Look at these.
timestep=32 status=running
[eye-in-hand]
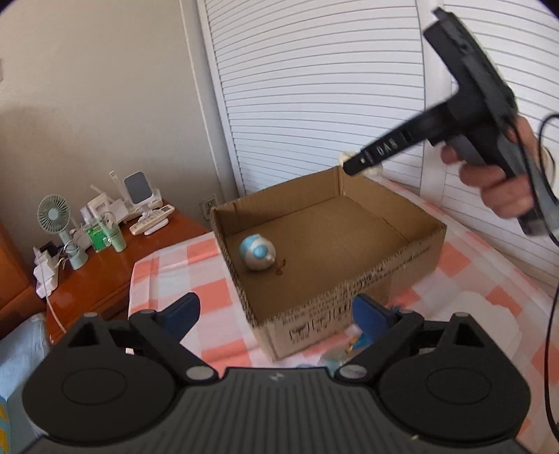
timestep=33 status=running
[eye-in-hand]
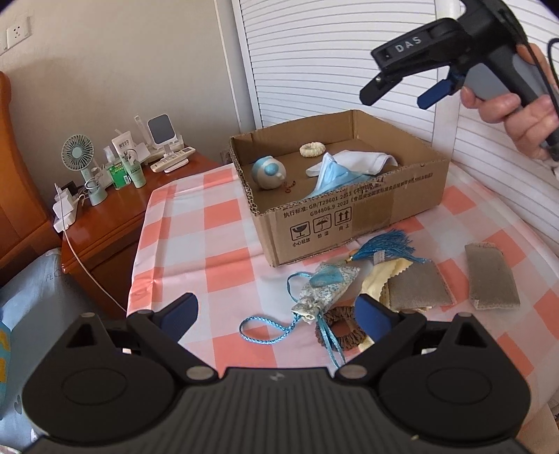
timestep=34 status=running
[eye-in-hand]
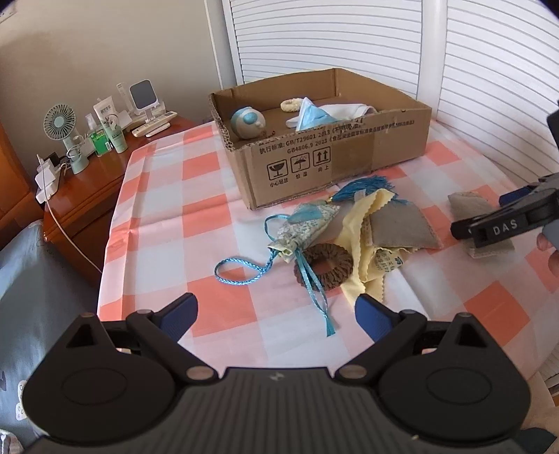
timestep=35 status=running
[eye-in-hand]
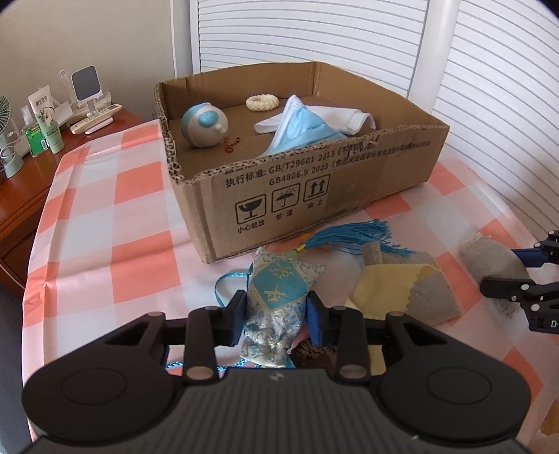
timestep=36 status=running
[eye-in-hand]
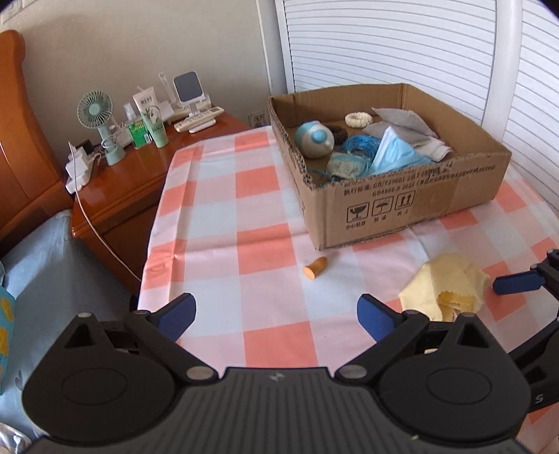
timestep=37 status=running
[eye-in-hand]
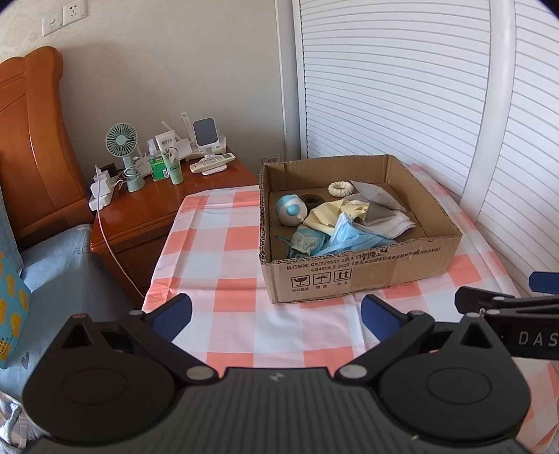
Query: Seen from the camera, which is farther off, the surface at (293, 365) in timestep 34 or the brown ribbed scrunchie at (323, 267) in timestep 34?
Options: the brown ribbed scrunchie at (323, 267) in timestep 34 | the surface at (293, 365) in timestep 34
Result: the brown ribbed scrunchie at (323, 267) in timestep 34
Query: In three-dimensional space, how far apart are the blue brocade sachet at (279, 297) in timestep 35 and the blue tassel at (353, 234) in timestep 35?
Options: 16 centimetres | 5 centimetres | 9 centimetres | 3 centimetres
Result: 9 centimetres
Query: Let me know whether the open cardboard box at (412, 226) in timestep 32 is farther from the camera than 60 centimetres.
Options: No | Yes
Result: No
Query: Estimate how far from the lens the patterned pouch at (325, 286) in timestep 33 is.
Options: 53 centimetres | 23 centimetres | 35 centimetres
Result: 23 centimetres
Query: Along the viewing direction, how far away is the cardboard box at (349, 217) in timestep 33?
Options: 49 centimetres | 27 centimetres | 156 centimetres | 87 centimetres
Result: 27 centimetres
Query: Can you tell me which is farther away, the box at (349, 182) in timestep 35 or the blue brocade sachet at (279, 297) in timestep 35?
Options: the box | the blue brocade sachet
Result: the box
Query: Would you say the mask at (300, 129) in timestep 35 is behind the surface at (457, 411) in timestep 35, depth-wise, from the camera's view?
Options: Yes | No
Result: Yes
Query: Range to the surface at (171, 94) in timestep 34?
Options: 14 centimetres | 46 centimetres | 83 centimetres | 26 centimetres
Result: 83 centimetres
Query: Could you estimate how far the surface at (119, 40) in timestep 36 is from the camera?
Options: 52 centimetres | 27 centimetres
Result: 52 centimetres
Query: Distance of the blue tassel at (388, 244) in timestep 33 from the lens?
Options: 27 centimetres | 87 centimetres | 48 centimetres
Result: 27 centimetres
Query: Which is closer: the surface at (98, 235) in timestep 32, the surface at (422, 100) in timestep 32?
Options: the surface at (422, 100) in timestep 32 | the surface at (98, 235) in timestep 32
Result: the surface at (422, 100) in timestep 32
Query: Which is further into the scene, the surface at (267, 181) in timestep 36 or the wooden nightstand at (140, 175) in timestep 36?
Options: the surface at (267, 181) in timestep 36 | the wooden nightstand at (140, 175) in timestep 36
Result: the wooden nightstand at (140, 175) in timestep 36
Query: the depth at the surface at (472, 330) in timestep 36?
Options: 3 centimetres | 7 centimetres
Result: 7 centimetres
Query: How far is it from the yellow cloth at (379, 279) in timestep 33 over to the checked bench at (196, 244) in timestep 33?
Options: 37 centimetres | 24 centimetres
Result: 24 centimetres
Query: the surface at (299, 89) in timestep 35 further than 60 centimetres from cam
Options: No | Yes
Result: No
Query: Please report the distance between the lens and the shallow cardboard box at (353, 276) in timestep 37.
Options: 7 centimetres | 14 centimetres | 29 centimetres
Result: 29 centimetres
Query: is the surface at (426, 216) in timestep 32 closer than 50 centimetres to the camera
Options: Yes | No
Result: Yes
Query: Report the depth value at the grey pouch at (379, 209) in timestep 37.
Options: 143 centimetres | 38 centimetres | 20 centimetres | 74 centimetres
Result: 38 centimetres
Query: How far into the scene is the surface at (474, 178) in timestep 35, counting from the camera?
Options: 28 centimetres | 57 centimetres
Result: 28 centimetres
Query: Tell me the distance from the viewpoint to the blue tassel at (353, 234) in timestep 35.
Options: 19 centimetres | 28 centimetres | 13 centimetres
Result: 19 centimetres
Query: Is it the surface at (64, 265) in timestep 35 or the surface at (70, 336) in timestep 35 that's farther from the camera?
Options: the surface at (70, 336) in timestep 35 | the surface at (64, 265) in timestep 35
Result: the surface at (64, 265) in timestep 35
